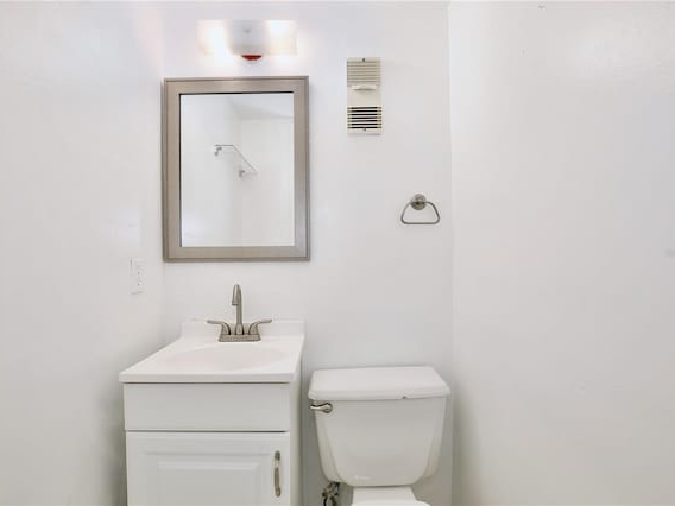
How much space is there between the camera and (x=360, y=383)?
4.12 feet

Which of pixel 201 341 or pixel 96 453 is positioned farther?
pixel 201 341

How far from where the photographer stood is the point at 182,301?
1.44 m

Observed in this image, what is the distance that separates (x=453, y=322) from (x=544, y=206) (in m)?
0.72

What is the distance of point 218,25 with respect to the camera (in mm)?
1336

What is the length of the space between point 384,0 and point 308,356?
1519 mm

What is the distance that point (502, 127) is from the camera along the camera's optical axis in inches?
41.6

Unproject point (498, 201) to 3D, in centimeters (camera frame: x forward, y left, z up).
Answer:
(109, -50, 16)

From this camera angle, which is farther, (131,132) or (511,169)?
(131,132)

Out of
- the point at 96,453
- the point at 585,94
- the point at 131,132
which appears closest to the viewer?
the point at 585,94

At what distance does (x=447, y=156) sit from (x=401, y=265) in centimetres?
50

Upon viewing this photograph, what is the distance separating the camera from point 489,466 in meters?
1.15

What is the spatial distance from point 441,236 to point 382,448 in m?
0.83

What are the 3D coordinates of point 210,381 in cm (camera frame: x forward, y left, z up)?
(97, 36, -36)

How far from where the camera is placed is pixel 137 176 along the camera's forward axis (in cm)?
122

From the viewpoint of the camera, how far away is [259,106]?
145 cm

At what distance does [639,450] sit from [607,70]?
0.69 metres

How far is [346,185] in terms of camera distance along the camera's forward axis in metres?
1.45

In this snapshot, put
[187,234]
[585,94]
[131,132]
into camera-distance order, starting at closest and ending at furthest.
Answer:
[585,94] → [131,132] → [187,234]

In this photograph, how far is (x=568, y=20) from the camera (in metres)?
0.78

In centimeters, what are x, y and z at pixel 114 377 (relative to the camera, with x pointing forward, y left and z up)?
(106, 69, -39)

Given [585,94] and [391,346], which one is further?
[391,346]

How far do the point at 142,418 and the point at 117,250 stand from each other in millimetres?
512
